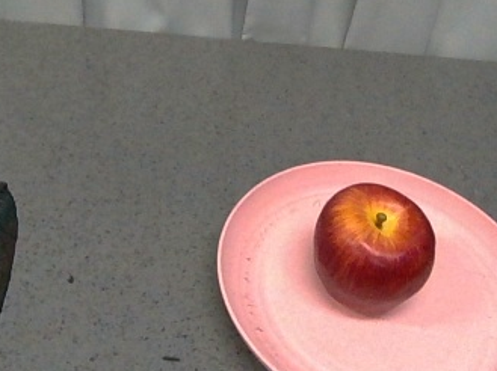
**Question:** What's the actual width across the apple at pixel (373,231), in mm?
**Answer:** 79 millimeters

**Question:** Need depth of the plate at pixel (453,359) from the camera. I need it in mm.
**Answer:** 389 millimeters

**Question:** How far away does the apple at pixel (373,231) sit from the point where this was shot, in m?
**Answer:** 0.385 meters

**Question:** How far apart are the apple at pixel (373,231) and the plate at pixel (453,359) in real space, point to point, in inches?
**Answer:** 3.9 inches

